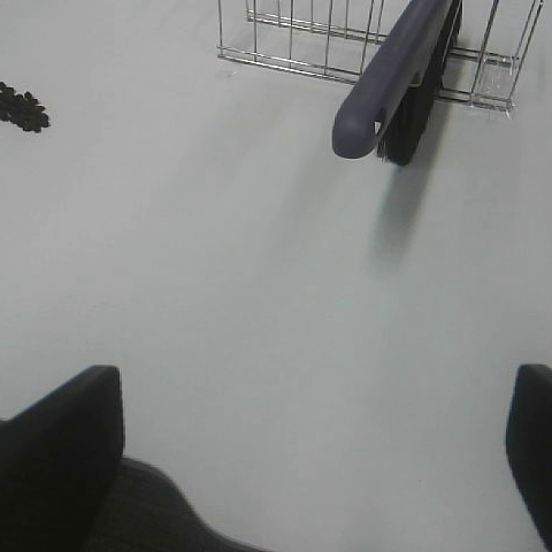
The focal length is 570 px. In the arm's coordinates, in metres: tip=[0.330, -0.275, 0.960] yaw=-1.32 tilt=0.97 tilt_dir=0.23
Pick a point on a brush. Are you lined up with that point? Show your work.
Brush: pixel (391, 75)
Where the gripper would land if it went straight down: below the image
Gap right in the image ≈ 0.055 m
Gap up in the image ≈ 0.252 m
Image right, in the arm's axes = (cos(yaw), sin(yaw)) = (cos(-1.32), sin(-1.32)) = (0.248, -0.969)
Image up, in the arm's axes = (-sin(yaw), cos(yaw)) = (0.969, 0.248)
Move = gap right · image right + gap up · image up = 0.055 · (0.248, -0.969) + 0.252 · (0.969, 0.248) = (0.258, 0.009) m
Target = tip + move = (0.330, -0.275) + (0.258, 0.009) = (0.588, -0.266) m
Distance to move = √(0.258² + 0.009²) = 0.258 m
Lined up (within 0.02 m)? 0.258 ≥ 0.02, so no
